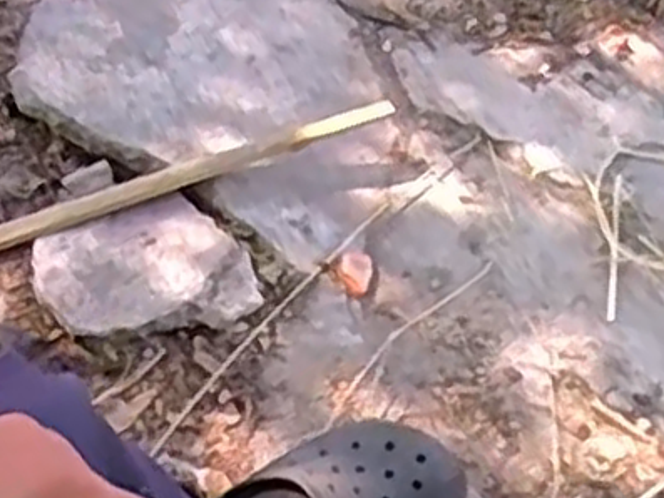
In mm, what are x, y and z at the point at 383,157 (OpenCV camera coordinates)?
(61, -111, 1350)

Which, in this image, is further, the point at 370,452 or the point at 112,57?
the point at 112,57

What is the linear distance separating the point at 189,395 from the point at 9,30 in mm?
528

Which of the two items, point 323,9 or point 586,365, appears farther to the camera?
point 323,9

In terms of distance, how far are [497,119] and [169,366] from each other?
21.78 inches

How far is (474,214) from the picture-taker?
1.298m

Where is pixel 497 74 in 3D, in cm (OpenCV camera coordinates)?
(21.4, -22.9, 145.6)

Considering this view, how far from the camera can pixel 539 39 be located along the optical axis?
151.9cm

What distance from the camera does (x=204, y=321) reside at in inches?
44.23

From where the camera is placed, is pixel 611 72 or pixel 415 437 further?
pixel 611 72

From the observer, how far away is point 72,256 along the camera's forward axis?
44.85 inches

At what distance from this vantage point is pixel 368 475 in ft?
3.030

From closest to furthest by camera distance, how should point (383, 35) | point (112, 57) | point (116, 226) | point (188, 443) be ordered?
1. point (188, 443)
2. point (116, 226)
3. point (112, 57)
4. point (383, 35)

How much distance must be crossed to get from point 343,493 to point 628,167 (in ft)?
2.130

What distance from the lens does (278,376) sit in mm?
1115

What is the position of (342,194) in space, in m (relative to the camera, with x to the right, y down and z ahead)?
(0.010, -0.063, 1.282)

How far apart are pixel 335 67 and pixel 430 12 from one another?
0.623 feet

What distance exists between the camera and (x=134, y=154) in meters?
1.234

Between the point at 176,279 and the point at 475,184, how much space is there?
400 millimetres

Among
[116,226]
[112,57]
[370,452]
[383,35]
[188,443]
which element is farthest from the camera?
[383,35]

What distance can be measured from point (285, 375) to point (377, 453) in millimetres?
201

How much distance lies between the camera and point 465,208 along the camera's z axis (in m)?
1.305

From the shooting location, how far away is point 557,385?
3.822ft
